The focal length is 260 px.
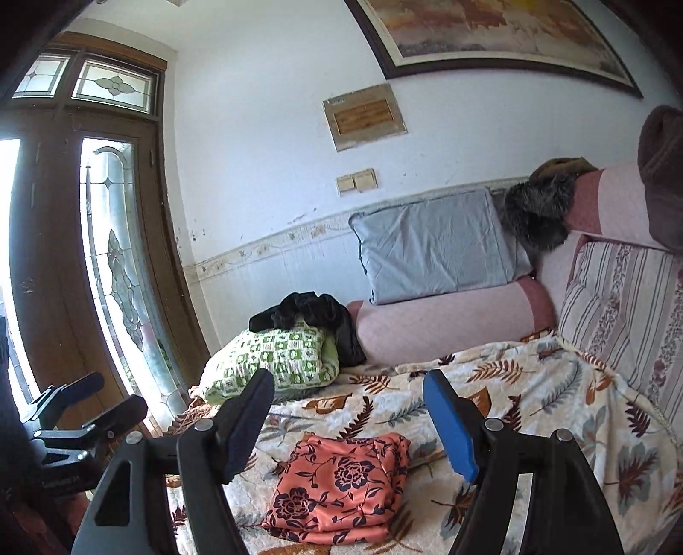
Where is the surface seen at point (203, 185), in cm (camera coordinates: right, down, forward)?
(-81.1, -66.1, 122.2)

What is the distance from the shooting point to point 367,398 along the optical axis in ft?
2.325

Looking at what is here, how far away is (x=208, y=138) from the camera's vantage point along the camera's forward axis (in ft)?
3.765

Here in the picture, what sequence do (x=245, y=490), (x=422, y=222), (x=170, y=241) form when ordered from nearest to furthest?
(x=245, y=490), (x=422, y=222), (x=170, y=241)

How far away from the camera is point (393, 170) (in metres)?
1.000

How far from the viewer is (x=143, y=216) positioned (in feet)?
3.373

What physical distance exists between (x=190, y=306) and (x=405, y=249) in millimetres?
1175

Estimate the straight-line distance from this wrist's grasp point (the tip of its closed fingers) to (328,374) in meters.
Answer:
0.698

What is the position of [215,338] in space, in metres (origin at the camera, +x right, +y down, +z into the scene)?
(-0.788, 0.224, 1.431)

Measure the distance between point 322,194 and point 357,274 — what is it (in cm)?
39.3

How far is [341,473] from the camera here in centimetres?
39.7

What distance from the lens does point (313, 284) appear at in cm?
120.3

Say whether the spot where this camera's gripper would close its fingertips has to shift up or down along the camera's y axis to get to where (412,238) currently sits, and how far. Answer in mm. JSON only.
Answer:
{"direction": "up", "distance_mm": 270}

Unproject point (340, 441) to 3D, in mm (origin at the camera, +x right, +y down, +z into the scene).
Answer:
(-12, 302, 511)

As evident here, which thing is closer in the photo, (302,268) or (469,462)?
(469,462)

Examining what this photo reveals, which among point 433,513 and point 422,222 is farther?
point 422,222

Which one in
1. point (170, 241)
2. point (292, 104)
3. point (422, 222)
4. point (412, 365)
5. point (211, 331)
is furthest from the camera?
point (211, 331)

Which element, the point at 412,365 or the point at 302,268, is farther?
the point at 302,268

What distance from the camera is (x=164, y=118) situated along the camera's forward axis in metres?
1.084

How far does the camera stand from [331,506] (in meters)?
0.329

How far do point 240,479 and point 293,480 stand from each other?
18.4 centimetres

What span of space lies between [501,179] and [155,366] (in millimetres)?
1813

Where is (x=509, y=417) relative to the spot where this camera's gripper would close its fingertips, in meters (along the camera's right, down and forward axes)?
(0.372, 0.229, 0.341)

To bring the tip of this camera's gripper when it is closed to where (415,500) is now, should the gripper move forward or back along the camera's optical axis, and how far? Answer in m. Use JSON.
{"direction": "forward", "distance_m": 0.225}

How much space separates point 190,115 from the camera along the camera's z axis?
1.126 metres

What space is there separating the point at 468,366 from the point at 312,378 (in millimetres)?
484

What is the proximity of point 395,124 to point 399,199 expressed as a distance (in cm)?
35.3
